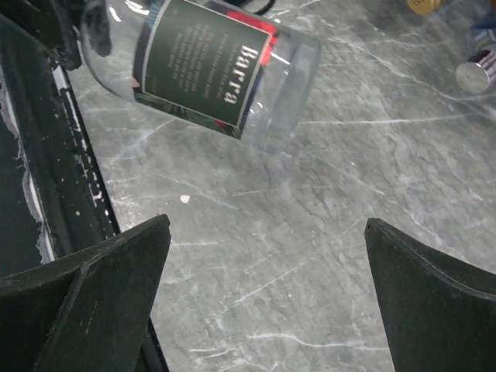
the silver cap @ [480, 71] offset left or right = 7.4 in right.
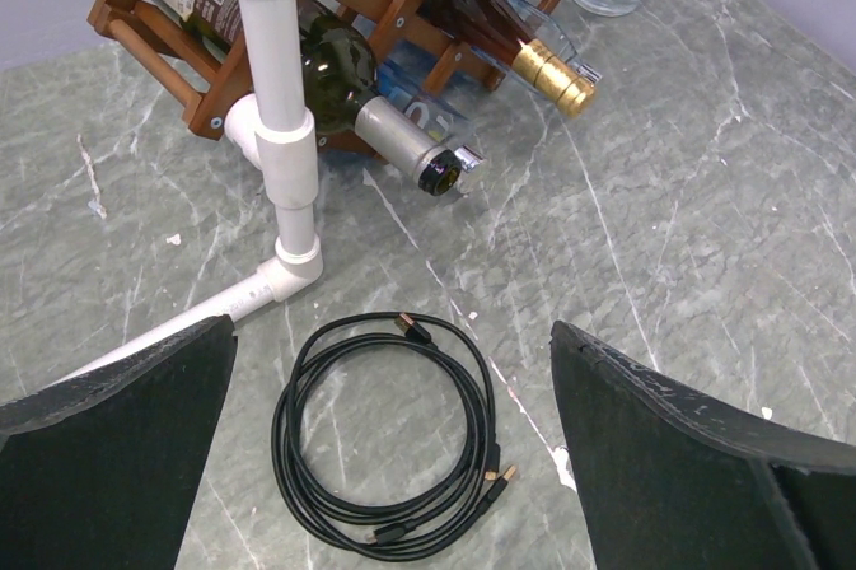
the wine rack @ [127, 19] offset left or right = 7.4 in left.
